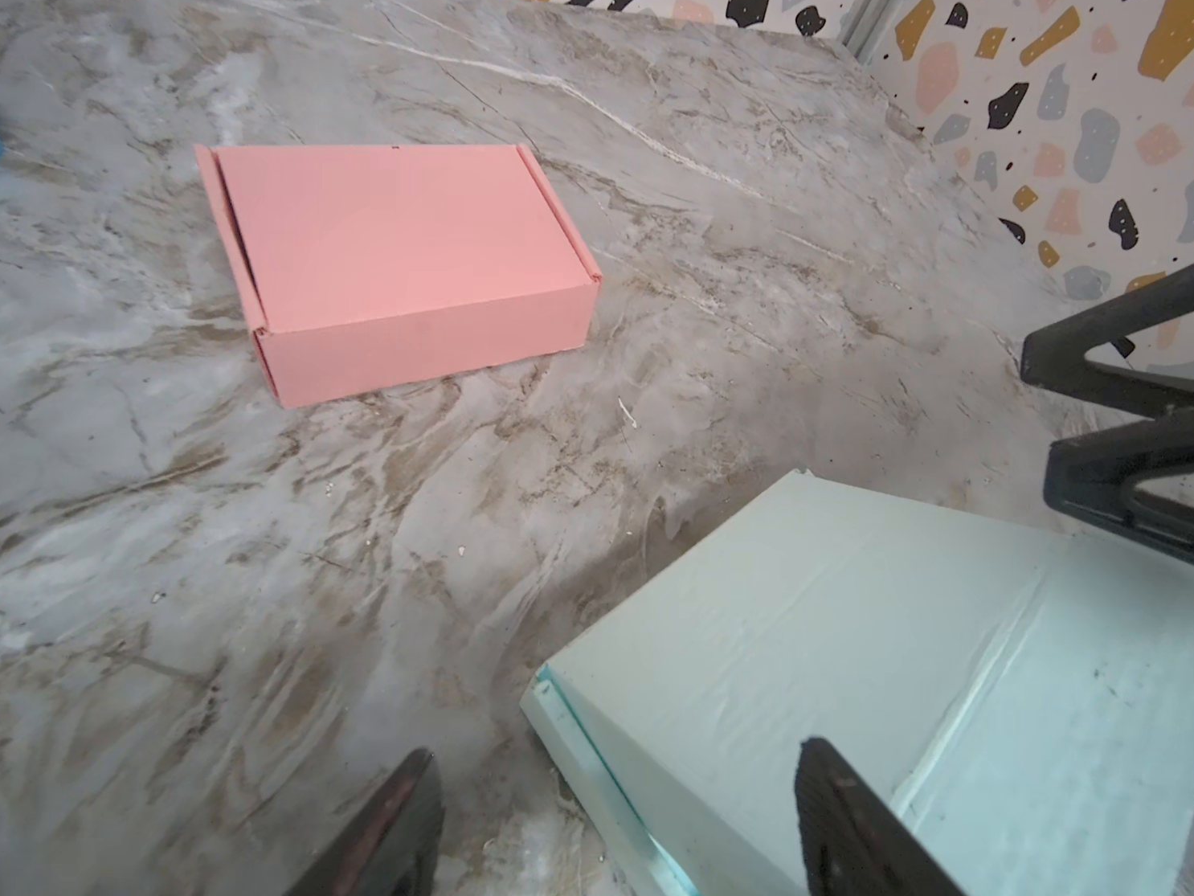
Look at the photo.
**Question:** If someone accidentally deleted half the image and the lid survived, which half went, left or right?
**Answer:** left

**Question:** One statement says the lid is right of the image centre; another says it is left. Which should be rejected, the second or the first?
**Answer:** the second

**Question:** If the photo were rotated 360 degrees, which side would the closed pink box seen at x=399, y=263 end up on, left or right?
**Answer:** left

